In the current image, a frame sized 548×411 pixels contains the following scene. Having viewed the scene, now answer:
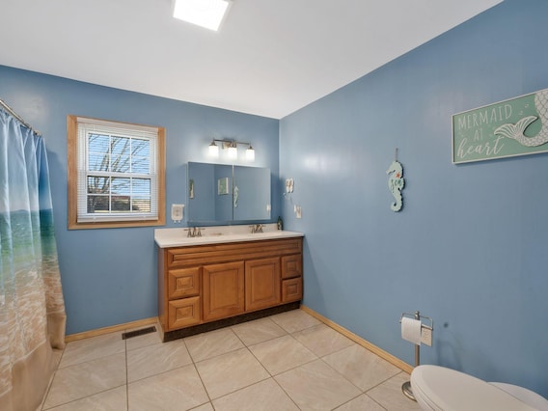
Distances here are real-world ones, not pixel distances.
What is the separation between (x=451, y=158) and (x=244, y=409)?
211 centimetres

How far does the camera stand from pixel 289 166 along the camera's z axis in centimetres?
344

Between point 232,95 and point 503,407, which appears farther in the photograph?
point 232,95

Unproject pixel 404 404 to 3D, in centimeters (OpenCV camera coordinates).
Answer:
(84, 128, 167)

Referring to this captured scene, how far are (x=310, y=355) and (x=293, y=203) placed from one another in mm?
1748

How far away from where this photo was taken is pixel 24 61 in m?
2.18

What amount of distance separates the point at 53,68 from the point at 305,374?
3275mm

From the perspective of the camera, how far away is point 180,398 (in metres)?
1.75

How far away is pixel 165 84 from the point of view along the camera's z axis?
258 centimetres

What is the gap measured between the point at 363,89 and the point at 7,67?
3.08 m

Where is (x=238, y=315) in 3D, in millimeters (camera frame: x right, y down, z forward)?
(-377, 1175, 2822)

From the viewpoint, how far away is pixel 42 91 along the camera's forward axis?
7.82ft

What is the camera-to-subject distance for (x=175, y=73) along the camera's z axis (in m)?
2.37

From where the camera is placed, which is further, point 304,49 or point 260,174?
point 260,174

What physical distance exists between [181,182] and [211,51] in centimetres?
147

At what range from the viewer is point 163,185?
2888mm

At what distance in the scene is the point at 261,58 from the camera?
2.12 metres

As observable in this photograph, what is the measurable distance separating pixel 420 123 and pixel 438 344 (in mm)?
1589

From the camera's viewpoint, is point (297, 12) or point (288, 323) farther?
point (288, 323)

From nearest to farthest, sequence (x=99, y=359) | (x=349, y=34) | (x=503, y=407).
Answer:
(x=503, y=407)
(x=349, y=34)
(x=99, y=359)

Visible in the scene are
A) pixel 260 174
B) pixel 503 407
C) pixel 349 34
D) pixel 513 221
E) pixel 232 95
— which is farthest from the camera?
pixel 260 174

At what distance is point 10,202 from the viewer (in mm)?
1686

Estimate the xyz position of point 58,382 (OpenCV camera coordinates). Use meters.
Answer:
(-1.55, 1.27, 1.91)
